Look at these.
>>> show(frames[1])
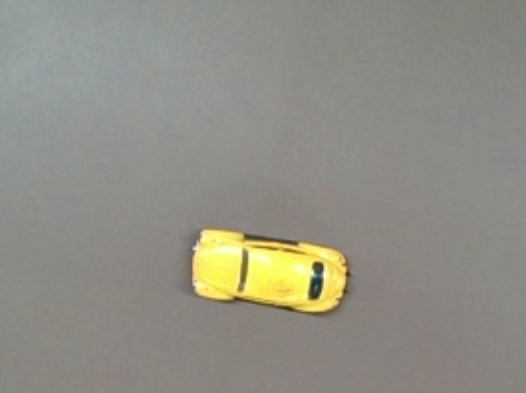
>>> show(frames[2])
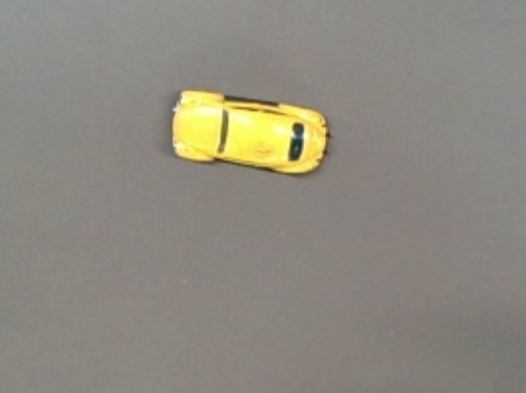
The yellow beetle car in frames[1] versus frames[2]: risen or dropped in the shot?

dropped

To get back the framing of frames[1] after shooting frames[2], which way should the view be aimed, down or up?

up

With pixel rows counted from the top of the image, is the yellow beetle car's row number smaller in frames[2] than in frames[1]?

yes

